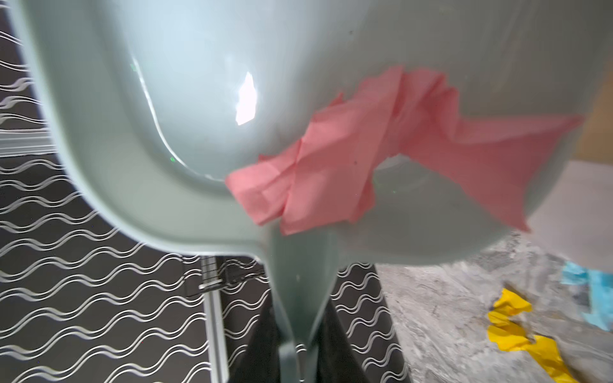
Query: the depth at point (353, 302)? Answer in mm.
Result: I'd say 559mm.
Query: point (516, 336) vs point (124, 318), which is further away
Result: I think point (124, 318).
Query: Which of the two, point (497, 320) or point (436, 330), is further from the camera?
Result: Point (436, 330).
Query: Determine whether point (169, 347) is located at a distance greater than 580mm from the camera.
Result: No.
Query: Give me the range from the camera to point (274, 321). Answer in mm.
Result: That's 75mm.
